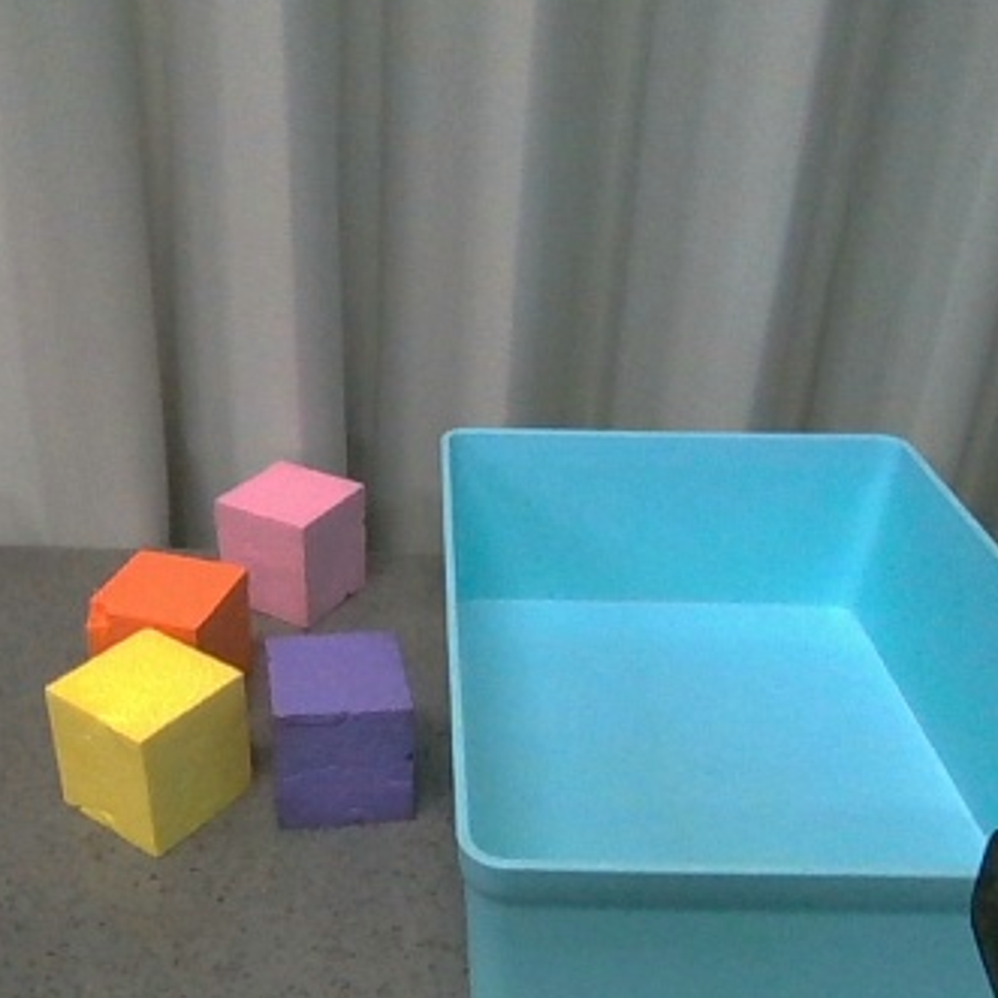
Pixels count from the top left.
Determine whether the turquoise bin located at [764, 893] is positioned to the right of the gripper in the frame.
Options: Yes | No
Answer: Yes
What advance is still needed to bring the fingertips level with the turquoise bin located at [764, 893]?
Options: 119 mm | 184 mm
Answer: 184 mm
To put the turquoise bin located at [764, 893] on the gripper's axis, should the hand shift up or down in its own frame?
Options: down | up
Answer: down
